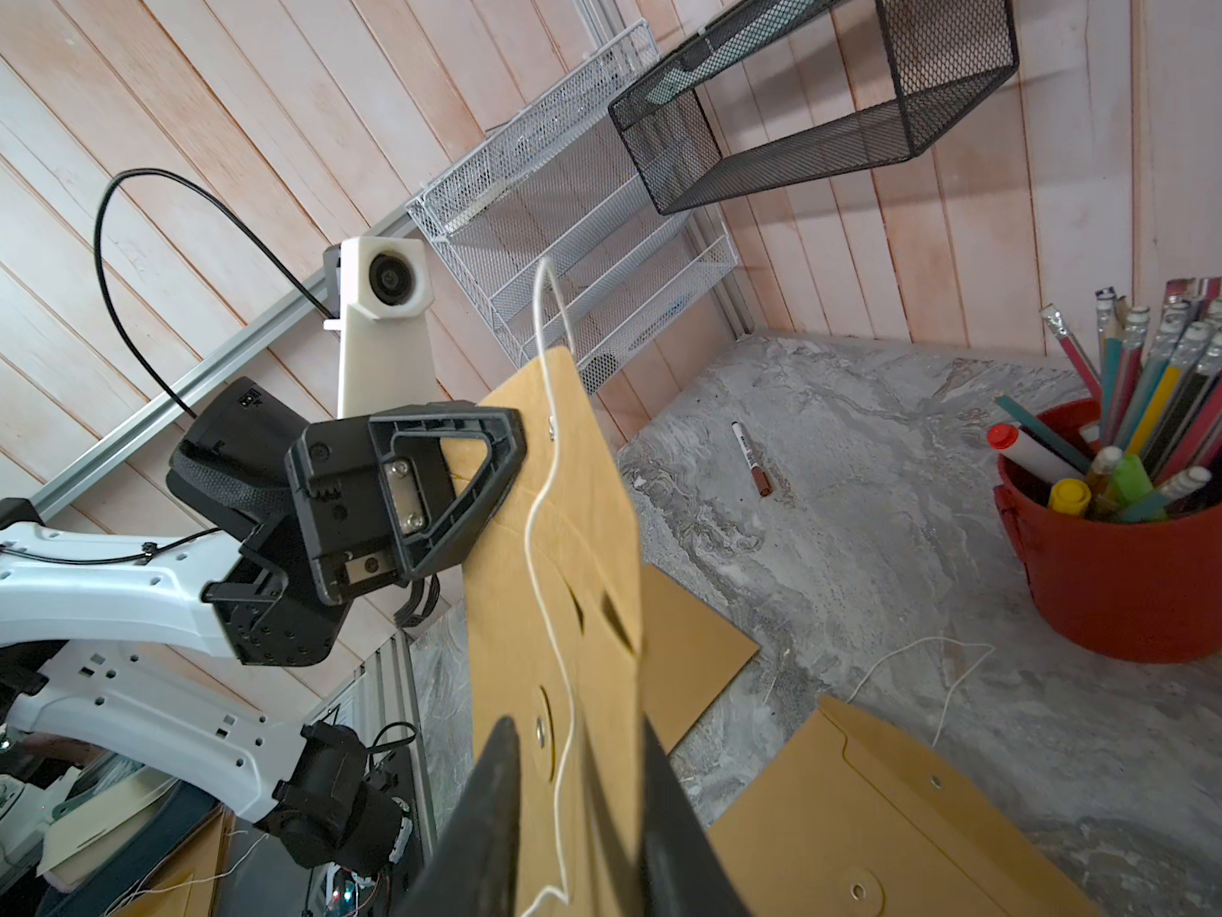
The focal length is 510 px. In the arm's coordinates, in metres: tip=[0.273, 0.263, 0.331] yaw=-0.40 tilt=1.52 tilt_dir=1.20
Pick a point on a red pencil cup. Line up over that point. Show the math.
Red pencil cup: at (1136, 590)
Spot straight below the gripper: below the picture
Error right in the picture ≈ 0.196 m
Error up in the picture ≈ 0.148 m
Picture right, in the arm's axes = (cos(yaw), sin(yaw)) = (cos(-0.40), sin(-0.40)) = (0.921, -0.389)
Picture up, in the arm's axes = (-sin(yaw), cos(yaw)) = (0.389, 0.921)
Move = error right × picture right + error up × picture up = 0.196 × (0.921, -0.389) + 0.148 × (0.389, 0.921) = (0.238, 0.060) m
New position = tip + move = (0.273, 0.263) + (0.238, 0.060) = (0.511, 0.323) m
Length of the move = √(0.238² + 0.060²) = 0.245 m
Lined up before moving (within 0.02 m)? 0.245 ≥ 0.02, so no
